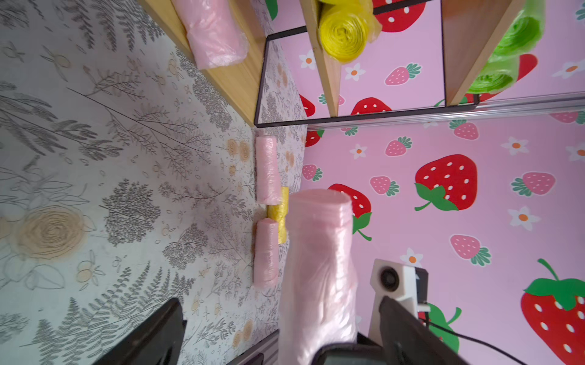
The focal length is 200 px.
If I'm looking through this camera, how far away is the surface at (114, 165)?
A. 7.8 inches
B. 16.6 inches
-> A.
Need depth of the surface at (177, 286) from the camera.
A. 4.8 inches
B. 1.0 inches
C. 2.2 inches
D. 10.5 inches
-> D.
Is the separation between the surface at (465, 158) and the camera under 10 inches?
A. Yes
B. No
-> B.
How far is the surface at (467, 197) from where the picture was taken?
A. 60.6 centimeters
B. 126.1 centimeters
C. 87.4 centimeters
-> A.
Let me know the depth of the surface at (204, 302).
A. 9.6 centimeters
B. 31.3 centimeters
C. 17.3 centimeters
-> B.
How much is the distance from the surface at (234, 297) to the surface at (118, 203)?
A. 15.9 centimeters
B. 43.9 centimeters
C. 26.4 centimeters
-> C.
